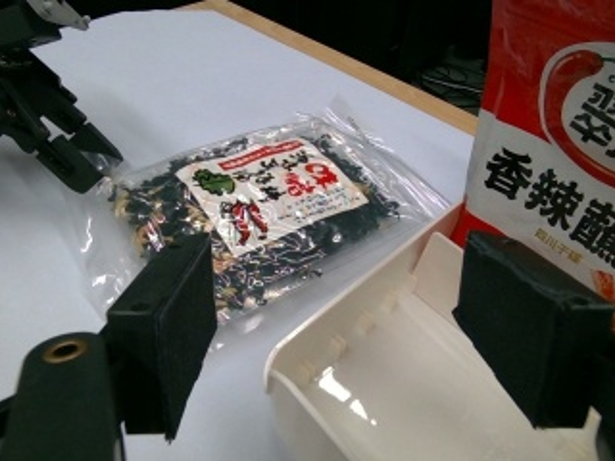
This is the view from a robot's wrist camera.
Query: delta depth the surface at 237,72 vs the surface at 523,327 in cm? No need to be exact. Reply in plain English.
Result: About 41 centimetres.
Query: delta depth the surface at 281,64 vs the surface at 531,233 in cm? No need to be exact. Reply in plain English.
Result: About 28 centimetres.
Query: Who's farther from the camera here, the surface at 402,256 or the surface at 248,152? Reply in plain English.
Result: It's the surface at 248,152.
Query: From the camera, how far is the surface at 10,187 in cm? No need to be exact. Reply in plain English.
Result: It's about 34 centimetres away.
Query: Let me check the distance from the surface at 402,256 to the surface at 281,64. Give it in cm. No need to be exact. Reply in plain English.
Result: They're about 35 centimetres apart.
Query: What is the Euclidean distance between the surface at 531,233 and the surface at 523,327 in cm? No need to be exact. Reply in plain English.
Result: Just about 18 centimetres.
